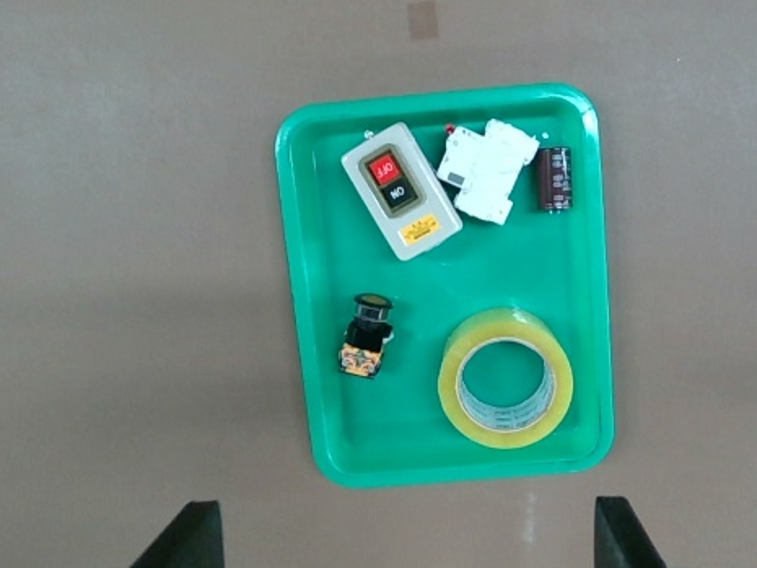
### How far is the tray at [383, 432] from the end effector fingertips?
42.6 cm

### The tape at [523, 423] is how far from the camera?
53.2 cm

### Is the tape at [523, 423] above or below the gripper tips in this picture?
above

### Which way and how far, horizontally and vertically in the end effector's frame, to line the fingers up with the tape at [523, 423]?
right by 7.0 cm / down by 9.8 cm

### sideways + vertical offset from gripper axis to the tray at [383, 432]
left by 5.3 cm / down by 12.0 cm

